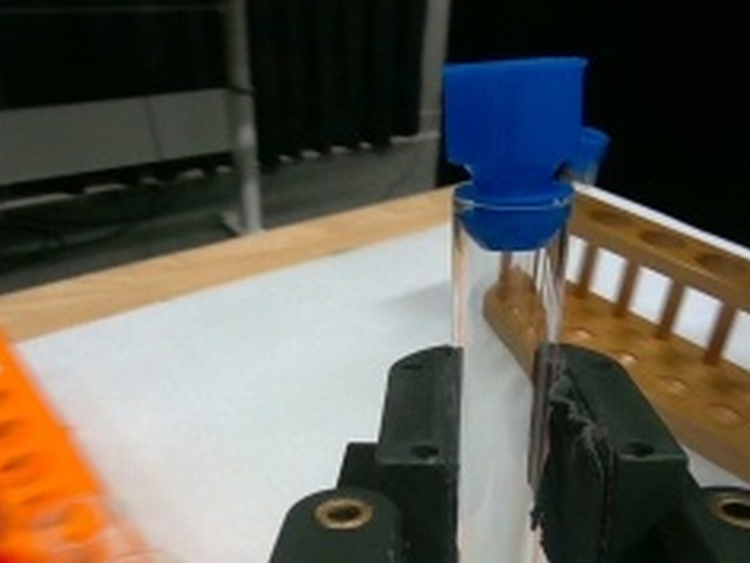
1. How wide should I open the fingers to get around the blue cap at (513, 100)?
1.2 centimetres
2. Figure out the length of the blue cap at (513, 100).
1.8 centimetres
